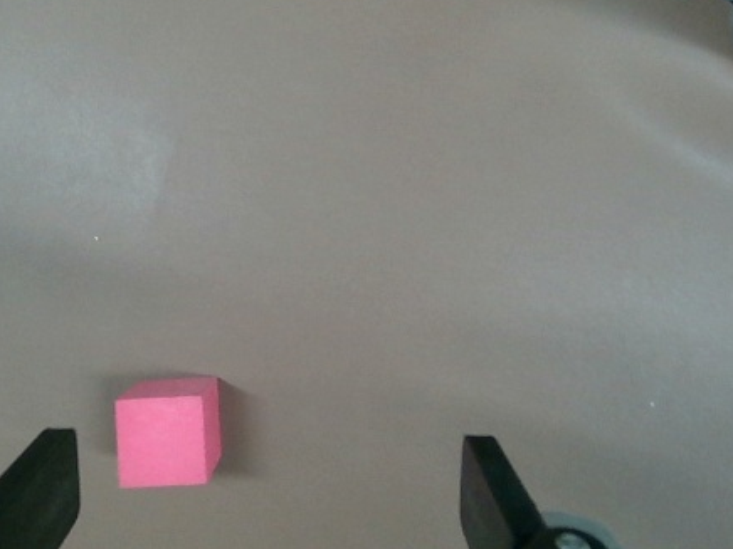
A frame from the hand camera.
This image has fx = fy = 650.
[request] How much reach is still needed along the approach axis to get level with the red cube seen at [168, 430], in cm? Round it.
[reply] 26 centimeters
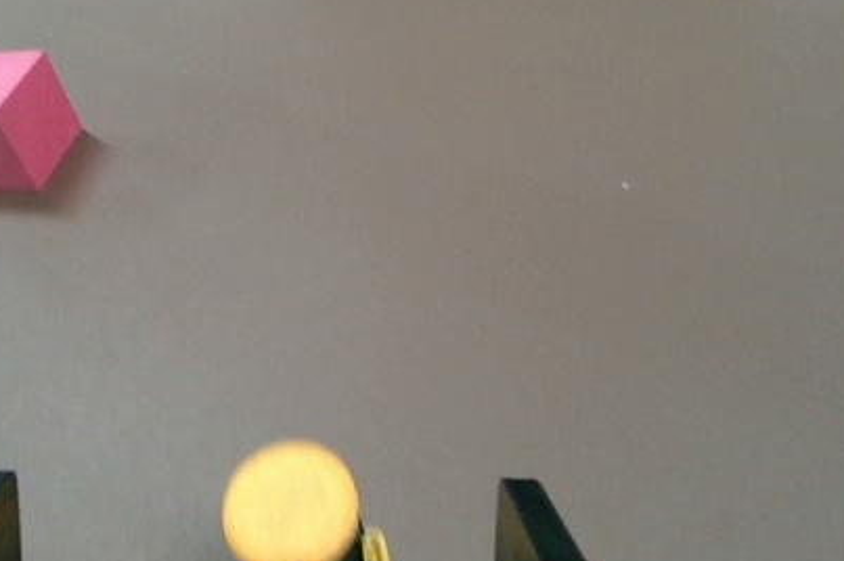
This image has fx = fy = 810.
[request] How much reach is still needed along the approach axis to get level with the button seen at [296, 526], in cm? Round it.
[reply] 5 centimeters
